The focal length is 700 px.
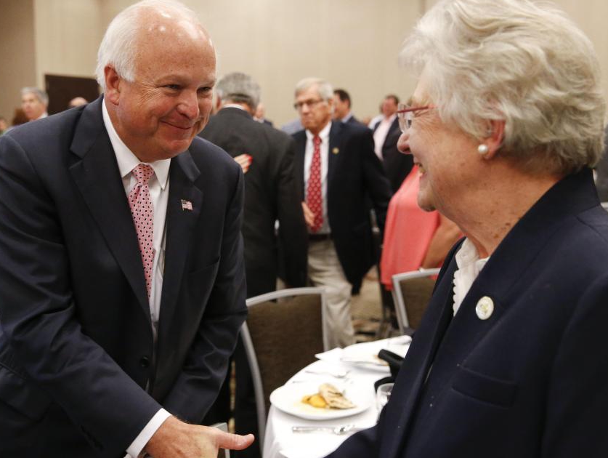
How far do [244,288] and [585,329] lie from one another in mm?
1353

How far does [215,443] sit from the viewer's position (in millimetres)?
1569

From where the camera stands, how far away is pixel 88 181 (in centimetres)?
168

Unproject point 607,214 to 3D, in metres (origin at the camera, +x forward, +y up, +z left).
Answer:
(1.04, 0.02, -0.45)

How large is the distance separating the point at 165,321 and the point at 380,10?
11097 millimetres

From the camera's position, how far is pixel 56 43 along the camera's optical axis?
40.6ft

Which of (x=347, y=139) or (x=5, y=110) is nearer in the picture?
(x=347, y=139)

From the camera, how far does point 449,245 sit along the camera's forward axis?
12.4 feet

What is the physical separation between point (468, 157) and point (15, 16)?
12.8 metres

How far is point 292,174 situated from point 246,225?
38cm

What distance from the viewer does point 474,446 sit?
988 mm

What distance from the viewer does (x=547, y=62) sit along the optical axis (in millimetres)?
1011

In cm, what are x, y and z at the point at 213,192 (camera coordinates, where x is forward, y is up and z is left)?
(190, 10, 25)

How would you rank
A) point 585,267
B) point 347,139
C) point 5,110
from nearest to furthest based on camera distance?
point 585,267, point 347,139, point 5,110

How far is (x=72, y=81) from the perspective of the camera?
495 inches

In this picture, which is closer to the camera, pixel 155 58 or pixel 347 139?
pixel 155 58

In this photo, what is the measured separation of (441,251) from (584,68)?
283 cm

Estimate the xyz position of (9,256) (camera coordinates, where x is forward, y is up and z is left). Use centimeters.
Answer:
(161, -6, 68)

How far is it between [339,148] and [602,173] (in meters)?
2.81

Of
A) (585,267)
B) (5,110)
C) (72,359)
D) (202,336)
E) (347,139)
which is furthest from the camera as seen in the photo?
(5,110)

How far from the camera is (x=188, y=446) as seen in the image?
1567 mm

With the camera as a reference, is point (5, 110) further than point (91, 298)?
Yes

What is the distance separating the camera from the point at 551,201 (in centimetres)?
105
